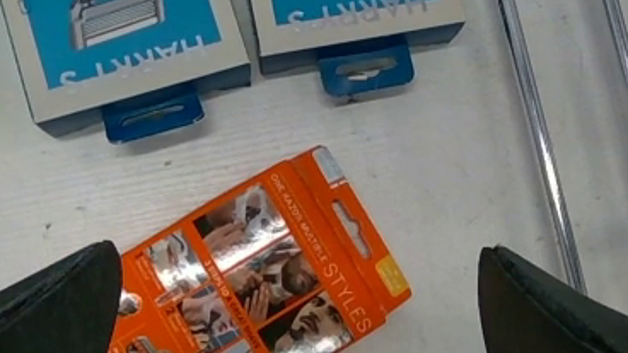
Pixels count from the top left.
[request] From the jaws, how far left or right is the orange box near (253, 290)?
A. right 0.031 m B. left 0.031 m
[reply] B. left 0.031 m
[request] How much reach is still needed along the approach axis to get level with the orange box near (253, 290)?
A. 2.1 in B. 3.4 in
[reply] B. 3.4 in
